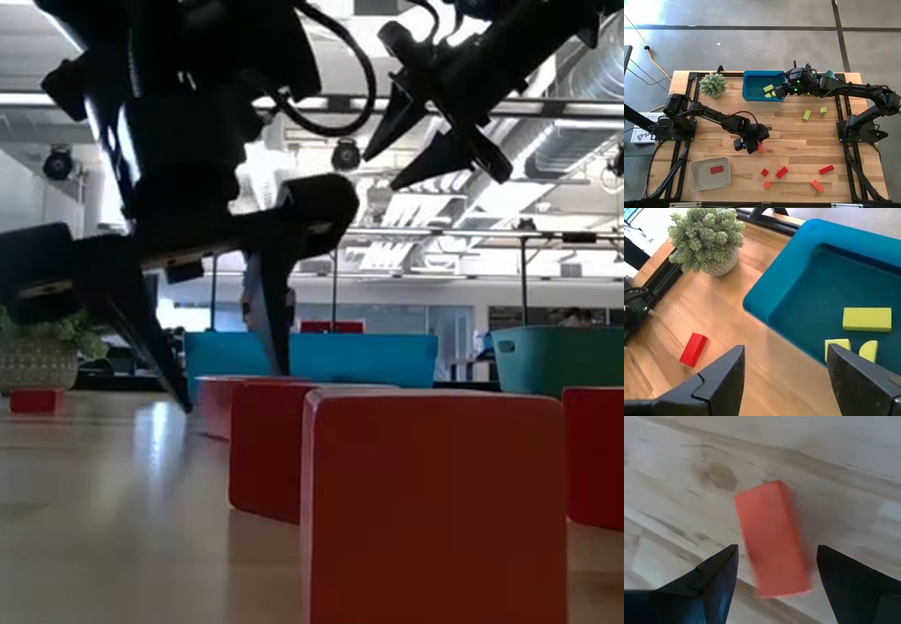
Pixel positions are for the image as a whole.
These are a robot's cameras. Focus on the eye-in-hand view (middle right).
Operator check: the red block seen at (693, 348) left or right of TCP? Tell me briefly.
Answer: Left!
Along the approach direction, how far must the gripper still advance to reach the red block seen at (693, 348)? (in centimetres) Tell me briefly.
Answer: 27.0 cm in the pointing direction.
